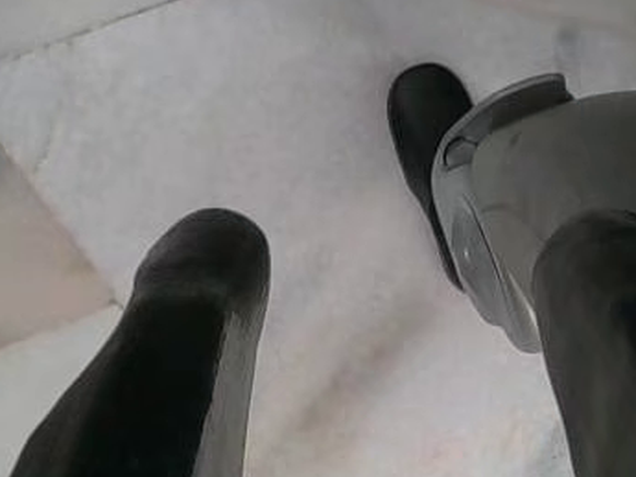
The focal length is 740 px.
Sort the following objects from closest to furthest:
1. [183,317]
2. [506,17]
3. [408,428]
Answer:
[183,317] < [506,17] < [408,428]

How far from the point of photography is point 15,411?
66.1cm

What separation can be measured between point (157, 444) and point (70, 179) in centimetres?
58.6

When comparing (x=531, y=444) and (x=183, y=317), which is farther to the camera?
(x=531, y=444)

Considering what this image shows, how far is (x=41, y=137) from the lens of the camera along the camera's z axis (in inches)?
23.79

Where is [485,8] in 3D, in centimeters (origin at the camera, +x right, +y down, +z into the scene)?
(12.9, -17.7, 56.1)

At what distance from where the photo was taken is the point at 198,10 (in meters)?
0.57

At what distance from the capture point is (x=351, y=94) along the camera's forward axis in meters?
0.58

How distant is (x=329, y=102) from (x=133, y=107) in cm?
15.6

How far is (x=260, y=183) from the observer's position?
1.980 feet

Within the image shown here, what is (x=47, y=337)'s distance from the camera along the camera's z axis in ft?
2.11

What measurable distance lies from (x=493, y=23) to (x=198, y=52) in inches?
9.05

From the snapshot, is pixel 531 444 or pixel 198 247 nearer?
pixel 198 247

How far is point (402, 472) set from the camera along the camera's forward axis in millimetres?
651

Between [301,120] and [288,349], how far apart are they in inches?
7.57

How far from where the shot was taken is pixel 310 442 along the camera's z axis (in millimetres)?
651

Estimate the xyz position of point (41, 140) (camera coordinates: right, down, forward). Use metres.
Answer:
(-0.222, -0.079, 0.605)

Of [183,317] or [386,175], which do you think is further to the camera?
[386,175]

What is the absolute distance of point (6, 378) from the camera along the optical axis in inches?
25.76

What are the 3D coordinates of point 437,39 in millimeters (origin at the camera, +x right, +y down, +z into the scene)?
(94, -154, 569)

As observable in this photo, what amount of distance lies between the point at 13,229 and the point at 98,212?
74mm

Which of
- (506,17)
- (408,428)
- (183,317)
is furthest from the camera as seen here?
(408,428)

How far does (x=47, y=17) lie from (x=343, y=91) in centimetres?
23.9
